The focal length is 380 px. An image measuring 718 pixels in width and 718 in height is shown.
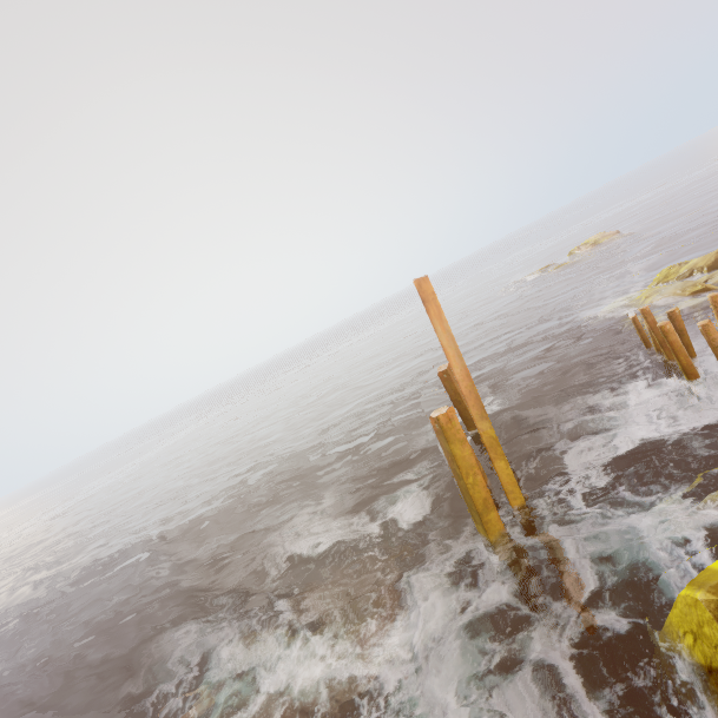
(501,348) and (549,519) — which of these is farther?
(501,348)

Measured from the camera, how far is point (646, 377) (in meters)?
11.8

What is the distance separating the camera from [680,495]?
23.9 feet

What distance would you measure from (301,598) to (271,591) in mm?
1861

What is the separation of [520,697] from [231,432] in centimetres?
4456

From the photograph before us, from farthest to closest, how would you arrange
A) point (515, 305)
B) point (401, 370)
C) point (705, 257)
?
point (515, 305) > point (401, 370) > point (705, 257)

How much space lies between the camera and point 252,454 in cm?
2889

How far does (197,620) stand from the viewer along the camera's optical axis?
450 inches

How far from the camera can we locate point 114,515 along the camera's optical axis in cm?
3274

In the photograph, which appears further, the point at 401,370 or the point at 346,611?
the point at 401,370

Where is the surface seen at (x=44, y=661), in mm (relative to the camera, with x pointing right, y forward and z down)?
(-11415, 13770, 11004)

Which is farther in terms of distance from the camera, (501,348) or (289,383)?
(289,383)

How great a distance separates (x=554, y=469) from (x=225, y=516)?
1555 centimetres

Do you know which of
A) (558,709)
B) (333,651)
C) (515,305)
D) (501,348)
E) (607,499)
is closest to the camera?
(558,709)

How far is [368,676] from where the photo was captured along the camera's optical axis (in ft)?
20.4

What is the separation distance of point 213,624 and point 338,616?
5.09m

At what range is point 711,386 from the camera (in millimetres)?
9921

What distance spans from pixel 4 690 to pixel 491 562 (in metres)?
17.6

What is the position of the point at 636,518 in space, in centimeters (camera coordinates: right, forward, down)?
(538, 732, 310)

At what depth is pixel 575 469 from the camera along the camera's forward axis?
372 inches

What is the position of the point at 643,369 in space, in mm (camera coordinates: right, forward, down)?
(9378, 12411, 366)

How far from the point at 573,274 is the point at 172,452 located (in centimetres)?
5672

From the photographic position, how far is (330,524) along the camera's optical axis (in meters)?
13.0
